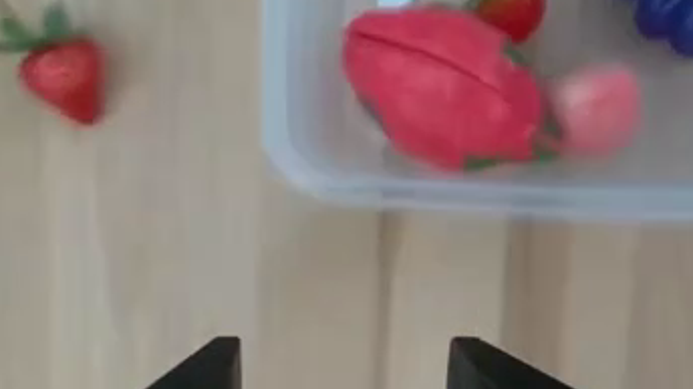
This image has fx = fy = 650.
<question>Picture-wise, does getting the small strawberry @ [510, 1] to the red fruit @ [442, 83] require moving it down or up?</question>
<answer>Down</answer>
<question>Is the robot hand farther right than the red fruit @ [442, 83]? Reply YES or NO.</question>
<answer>NO</answer>
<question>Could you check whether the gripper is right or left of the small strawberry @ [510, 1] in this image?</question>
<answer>Left</answer>
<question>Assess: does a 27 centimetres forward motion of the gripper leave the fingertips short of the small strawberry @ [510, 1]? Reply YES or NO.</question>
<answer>NO</answer>
